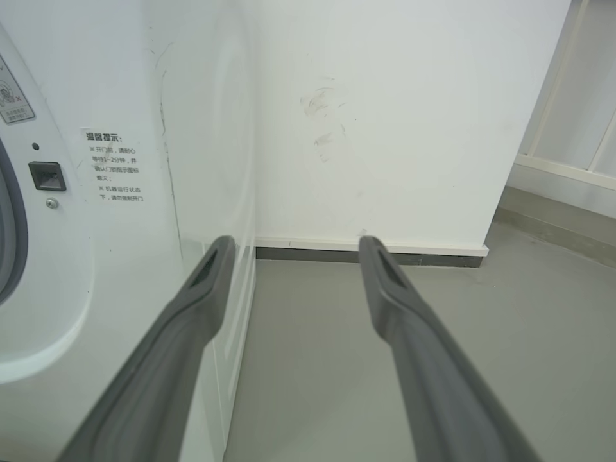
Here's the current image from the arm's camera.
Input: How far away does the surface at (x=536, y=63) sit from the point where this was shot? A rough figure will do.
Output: 73 cm
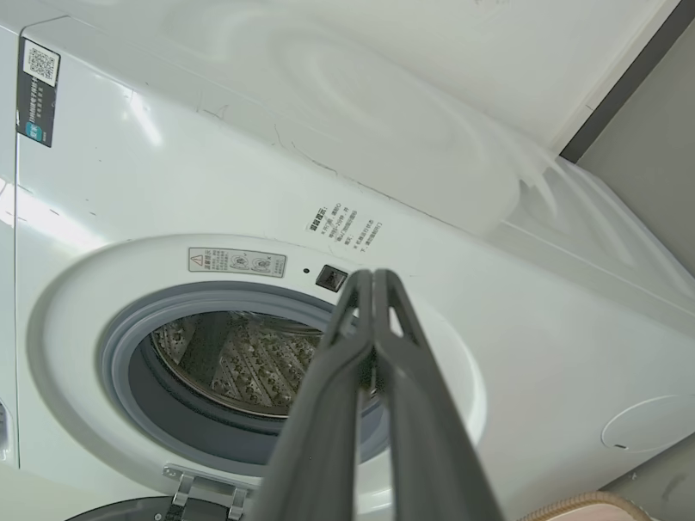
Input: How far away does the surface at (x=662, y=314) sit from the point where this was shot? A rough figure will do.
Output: 38 cm
